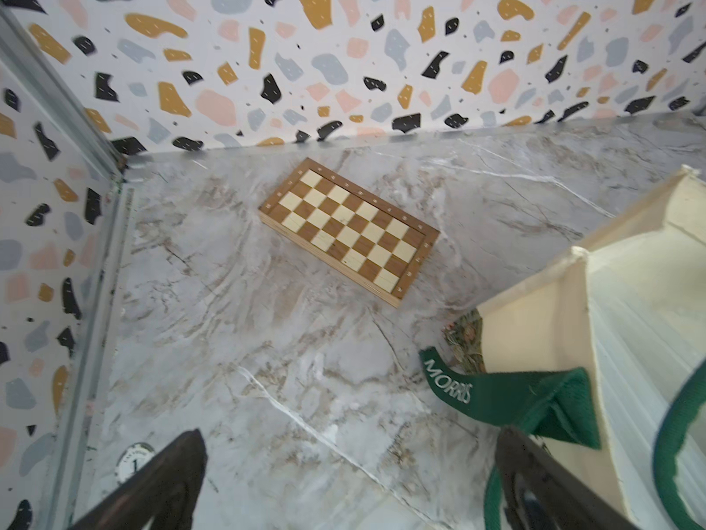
<question>How long is it, the folded wooden chessboard?
Options: 233 mm | 134 mm | 77 mm</question>
<answer>233 mm</answer>
<question>What would you say the width of the folded wooden chessboard is?
Options: 61 mm | 30 mm | 15 mm | 121 mm</question>
<answer>121 mm</answer>
<question>the depth at the folded wooden chessboard?
Options: 260 mm | 415 mm</question>
<answer>415 mm</answer>
